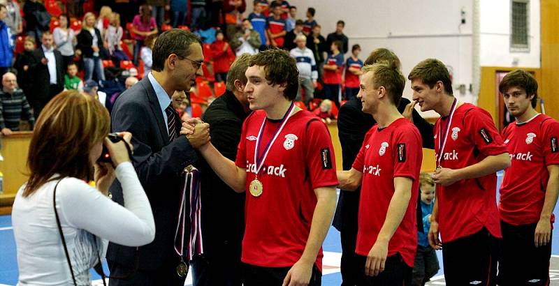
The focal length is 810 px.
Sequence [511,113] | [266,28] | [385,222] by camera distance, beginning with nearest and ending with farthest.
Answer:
[385,222], [511,113], [266,28]

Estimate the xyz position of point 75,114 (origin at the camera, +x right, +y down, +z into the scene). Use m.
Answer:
(-0.79, -0.11, 3.12)

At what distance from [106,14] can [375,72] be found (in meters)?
15.9

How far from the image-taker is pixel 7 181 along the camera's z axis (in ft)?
48.0

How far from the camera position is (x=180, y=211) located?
14.5 ft

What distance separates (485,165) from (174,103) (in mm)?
2430

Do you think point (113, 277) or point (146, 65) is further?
point (146, 65)

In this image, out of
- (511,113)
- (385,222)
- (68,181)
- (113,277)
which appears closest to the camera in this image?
(68,181)

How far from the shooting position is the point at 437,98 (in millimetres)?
5352

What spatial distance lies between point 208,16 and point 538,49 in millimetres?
13133

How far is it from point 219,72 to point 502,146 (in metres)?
17.8

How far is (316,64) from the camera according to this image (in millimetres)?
24766

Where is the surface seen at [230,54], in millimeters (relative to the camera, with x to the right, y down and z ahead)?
(-1372, -2462, 22516)

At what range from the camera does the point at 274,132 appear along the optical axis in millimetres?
4266

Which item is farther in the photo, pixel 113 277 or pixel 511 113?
pixel 511 113

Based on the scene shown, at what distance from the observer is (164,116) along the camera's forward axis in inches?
177

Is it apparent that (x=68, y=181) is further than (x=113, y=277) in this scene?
No

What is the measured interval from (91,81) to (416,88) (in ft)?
39.0

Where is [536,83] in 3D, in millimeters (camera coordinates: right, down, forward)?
(1978, -460, 6227)

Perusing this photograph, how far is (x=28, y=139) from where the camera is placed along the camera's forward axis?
584 inches

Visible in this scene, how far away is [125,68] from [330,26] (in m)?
10.9

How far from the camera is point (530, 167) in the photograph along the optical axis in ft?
20.5

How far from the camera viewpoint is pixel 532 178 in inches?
244
